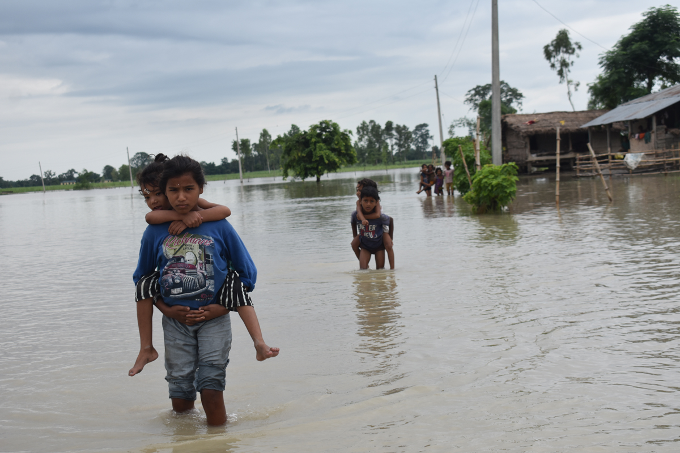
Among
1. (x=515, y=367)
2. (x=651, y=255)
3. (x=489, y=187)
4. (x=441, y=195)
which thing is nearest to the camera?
(x=515, y=367)

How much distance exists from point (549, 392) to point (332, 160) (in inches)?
2193

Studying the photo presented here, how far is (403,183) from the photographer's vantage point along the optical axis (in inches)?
1742

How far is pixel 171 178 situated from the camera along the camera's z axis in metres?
3.31

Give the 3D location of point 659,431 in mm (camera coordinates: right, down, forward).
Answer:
(1602, 1031, 3066)

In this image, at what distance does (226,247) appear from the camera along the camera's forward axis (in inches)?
136

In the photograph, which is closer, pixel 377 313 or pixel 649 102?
pixel 377 313

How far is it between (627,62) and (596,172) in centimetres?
1688

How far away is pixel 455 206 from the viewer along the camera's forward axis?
66.5ft

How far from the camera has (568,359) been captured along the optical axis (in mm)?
4289

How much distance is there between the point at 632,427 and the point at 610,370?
3.02 ft

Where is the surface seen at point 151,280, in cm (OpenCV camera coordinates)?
(-106, 30, 344)

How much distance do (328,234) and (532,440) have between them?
11.2 m

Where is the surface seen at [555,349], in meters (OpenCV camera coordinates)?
(1.60, 0.92, 4.54)

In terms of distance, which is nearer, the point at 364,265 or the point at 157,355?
the point at 157,355

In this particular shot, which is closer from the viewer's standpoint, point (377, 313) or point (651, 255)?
point (377, 313)

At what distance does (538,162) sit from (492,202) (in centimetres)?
2667

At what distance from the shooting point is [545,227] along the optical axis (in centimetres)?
1238

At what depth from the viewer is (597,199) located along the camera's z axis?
1798 centimetres

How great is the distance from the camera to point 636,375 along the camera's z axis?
391 cm

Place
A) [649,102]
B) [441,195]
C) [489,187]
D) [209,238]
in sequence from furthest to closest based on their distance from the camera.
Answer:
[649,102], [441,195], [489,187], [209,238]

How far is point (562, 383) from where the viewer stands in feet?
12.6

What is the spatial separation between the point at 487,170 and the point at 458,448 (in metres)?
14.0
